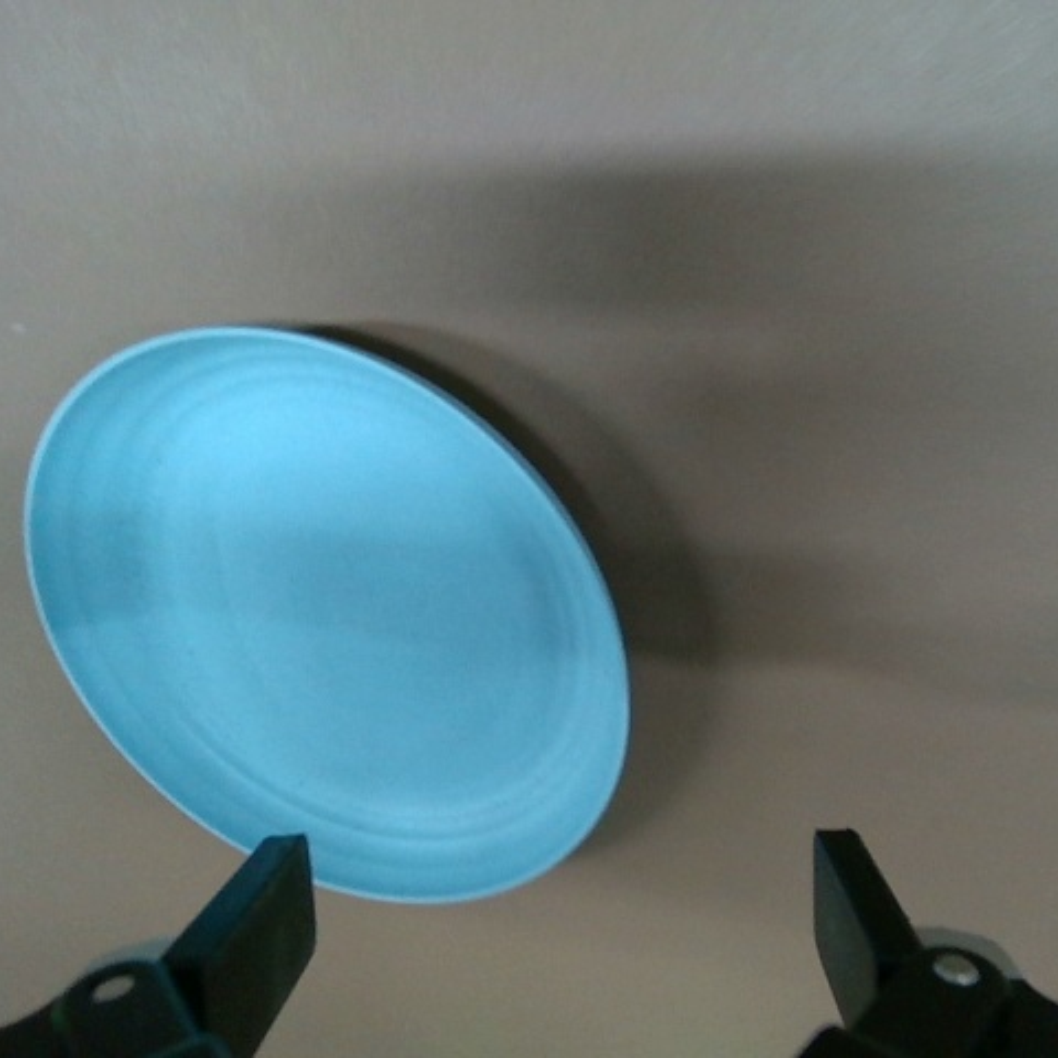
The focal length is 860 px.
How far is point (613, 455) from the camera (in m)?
0.239
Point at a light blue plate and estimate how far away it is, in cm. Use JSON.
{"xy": [325, 607], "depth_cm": 28.3}
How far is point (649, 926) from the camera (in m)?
0.314
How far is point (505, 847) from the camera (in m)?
0.288
